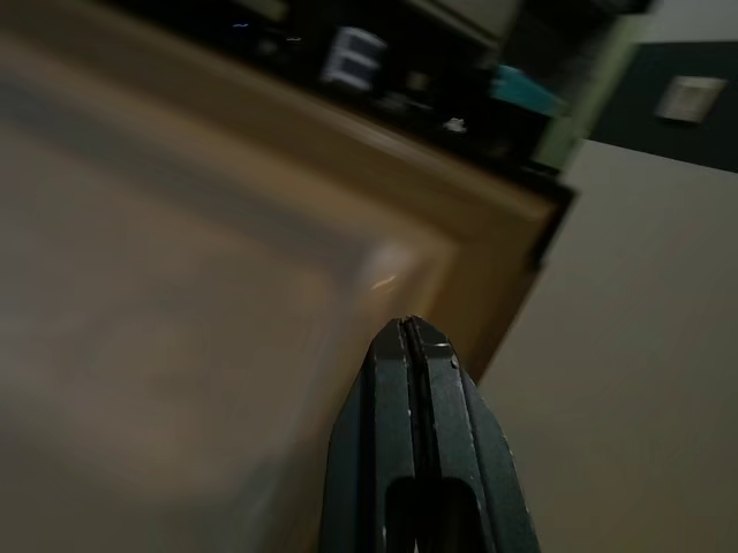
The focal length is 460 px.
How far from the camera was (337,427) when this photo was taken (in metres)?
0.084

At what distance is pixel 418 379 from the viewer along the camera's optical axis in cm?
8.0

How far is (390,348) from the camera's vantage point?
76 millimetres

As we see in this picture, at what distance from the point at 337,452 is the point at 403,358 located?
1.9cm

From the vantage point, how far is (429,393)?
0.078 meters

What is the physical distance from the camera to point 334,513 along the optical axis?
67 mm

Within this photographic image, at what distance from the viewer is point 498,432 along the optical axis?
7.5 centimetres

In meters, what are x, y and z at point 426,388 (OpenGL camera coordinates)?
(0.009, -0.019, -0.079)

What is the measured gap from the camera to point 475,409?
0.248 feet

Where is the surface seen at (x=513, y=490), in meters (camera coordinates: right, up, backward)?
(0.020, -0.031, -0.066)

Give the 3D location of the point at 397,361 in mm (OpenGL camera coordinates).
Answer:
(4, -14, -76)

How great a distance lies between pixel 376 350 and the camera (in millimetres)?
75

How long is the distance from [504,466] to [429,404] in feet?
0.049

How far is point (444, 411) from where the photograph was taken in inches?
3.04
